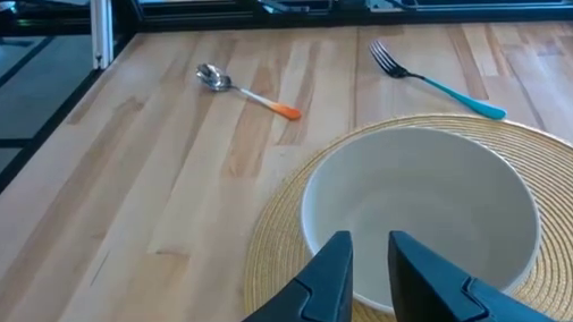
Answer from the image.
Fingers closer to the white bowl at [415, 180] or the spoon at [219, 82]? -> the white bowl
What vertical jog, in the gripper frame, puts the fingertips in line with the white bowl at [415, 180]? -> 57 millimeters down
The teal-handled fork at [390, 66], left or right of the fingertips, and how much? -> 55 millimeters right
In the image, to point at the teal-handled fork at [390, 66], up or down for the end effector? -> up
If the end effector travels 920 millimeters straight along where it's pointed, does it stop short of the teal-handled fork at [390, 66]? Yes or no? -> no
